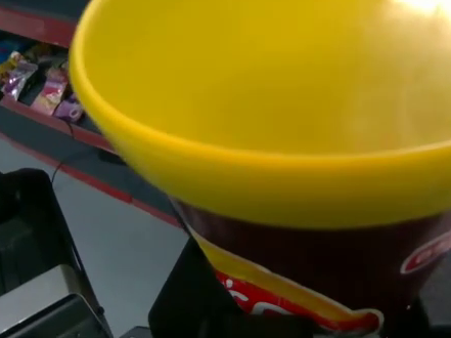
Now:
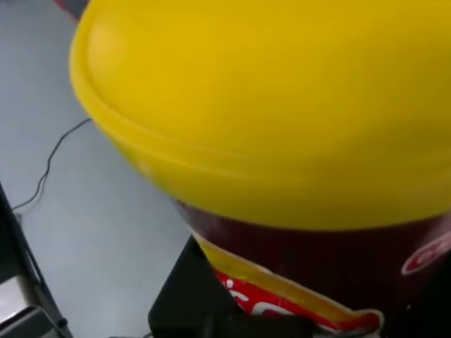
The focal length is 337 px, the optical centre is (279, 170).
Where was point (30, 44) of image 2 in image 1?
out of view
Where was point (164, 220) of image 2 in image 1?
[90, 250]
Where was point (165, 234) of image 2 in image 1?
[94, 262]
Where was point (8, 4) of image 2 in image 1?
out of view
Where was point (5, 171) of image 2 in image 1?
out of view
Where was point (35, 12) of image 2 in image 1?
out of view
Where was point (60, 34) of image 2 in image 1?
out of view
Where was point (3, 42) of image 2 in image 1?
out of view
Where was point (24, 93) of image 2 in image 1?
out of view
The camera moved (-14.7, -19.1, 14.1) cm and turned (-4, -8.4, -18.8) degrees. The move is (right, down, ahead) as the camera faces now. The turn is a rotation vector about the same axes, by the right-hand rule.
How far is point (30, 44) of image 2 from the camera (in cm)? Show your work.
In image 1: out of view, so can't triangulate
Depth by eye ≈ 186.3 cm
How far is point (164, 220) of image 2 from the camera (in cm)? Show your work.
In image 1: (90, 250)
Lens distortion: small
Without the rotation = (90, 250) rotated by (4, 8.4, 18.8) degrees = (140, 169)
Parallax in y = 169 - 220 = -51 px
Pixels from centre = 169 - 170 = -1 px
Depth = (focal length · move down - pixels from centre · move ahead) / parallax = (337 · (-19.1) - (-1) · 14.1) / (-51) = (-6436.7 - (-14.1)) / (-51) = -6422.6 / (-51) = 125.9 cm
